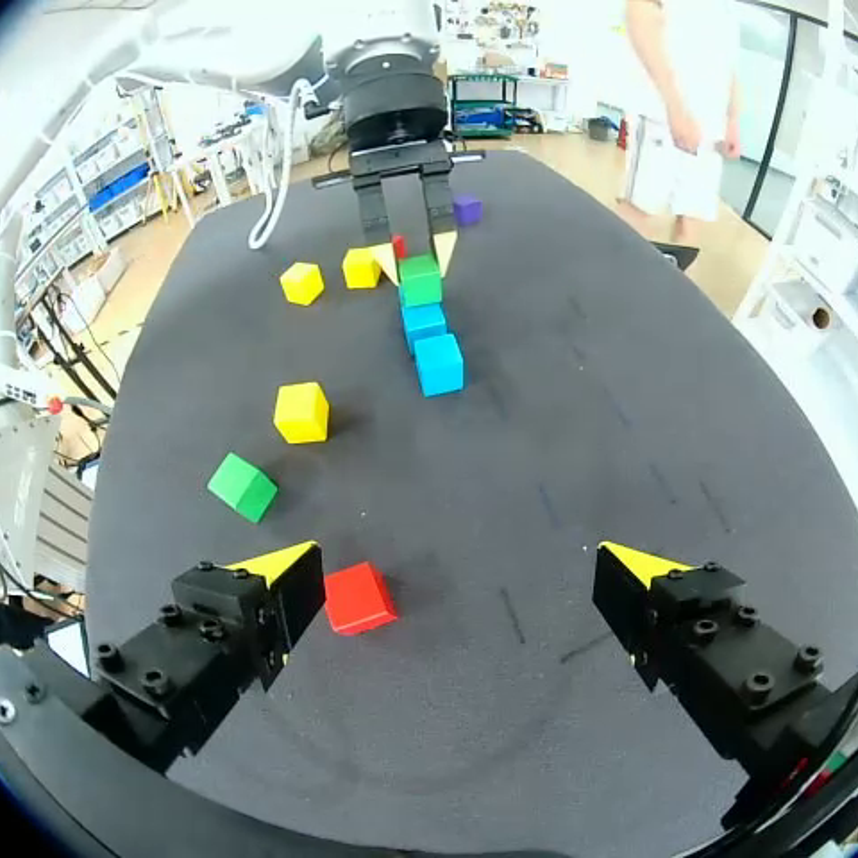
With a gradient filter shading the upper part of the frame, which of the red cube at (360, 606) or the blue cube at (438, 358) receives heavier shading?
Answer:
the blue cube
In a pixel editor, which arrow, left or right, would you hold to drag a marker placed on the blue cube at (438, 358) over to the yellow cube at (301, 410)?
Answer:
left
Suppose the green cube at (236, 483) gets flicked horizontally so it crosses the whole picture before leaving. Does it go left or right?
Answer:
right
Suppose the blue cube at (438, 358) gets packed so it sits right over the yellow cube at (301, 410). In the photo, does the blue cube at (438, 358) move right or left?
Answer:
left
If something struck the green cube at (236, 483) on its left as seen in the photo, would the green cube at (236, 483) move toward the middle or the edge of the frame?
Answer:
the middle
